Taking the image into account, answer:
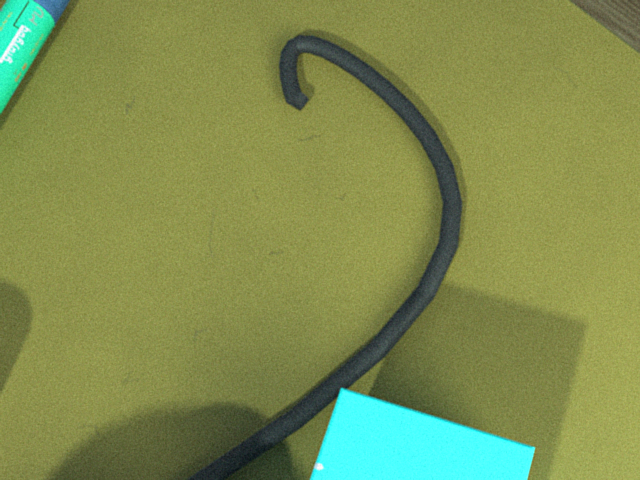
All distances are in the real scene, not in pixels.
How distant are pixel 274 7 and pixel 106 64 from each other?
0.063 meters

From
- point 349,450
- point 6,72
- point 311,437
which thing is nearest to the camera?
point 349,450

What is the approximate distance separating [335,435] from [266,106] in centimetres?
13.3

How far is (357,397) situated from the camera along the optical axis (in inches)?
9.27

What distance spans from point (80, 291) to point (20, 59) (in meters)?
0.086

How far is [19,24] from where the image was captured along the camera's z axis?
0.329m

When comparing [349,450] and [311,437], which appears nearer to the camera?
[349,450]

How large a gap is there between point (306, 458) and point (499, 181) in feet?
0.348

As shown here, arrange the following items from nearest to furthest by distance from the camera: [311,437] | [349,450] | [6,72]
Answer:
1. [349,450]
2. [311,437]
3. [6,72]

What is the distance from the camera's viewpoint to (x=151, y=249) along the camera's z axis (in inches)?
12.10

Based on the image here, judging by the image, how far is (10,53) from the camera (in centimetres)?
32.6

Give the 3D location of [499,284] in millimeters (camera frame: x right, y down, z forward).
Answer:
(54, 13, 291)

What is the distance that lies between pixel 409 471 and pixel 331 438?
20 millimetres

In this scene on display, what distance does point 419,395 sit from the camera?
27.9 cm

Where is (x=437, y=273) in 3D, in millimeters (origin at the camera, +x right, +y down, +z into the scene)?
(35, 10, 288)

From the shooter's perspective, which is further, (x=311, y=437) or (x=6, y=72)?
(x=6, y=72)

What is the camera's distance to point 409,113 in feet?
1.025

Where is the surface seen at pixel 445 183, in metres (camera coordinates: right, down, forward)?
(0.039, -0.018, 0.301)

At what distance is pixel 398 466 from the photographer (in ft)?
0.747

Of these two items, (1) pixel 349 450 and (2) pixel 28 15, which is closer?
(1) pixel 349 450

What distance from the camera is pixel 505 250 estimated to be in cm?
29.6

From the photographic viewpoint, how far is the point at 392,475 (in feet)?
0.744

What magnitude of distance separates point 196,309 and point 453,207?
0.280ft
